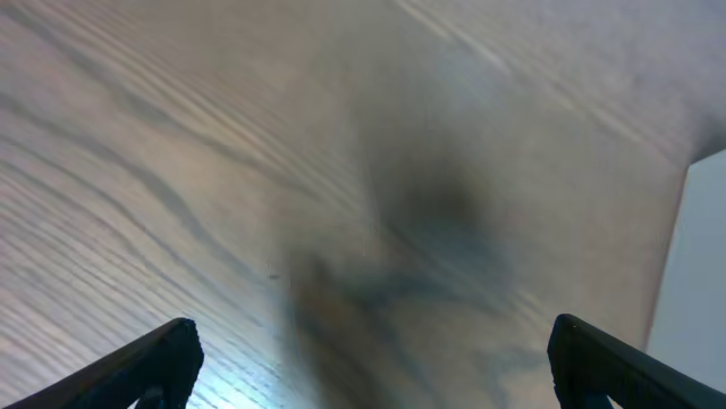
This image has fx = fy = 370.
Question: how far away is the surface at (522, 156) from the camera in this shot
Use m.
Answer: Seen from the camera, the surface at (522, 156) lies at a depth of 0.284 m.

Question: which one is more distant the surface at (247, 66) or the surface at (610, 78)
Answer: Seen from the camera, of the surface at (247, 66) and the surface at (610, 78) the further one is the surface at (610, 78).

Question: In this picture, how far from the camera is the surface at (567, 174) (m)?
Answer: The depth of the surface at (567, 174) is 0.285 m.

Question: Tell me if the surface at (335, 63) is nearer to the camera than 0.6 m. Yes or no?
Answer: yes

